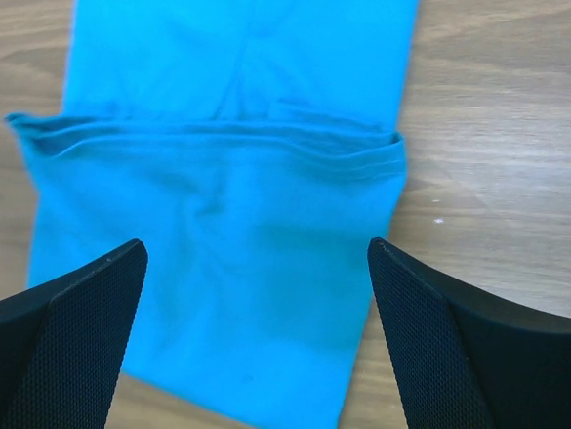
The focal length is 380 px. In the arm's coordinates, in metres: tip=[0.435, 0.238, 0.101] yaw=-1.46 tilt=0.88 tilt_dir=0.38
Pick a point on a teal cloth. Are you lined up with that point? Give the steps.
Teal cloth: at (223, 135)
Going straight down, the gripper lands at: (297, 227)
Offset right in the image ≈ -0.042 m
Offset up in the image ≈ 0.052 m
Image right, in the arm's axes = (cos(yaw), sin(yaw)) = (cos(-1.46), sin(-1.46)) = (0.111, -0.994)
Image up, in the arm's axes = (-sin(yaw), cos(yaw)) = (0.994, 0.111)
Move = offset right · image right + offset up · image up = -0.042 · (0.111, -0.994) + 0.052 · (0.994, 0.111) = (0.047, 0.048) m
Target = tip + move = (0.435, 0.238) + (0.047, 0.048) = (0.482, 0.286) m
Distance to move = √(0.047² + 0.048²) = 0.067 m
Lined up (within 0.02 m)? 0.067 ≥ 0.02, so no
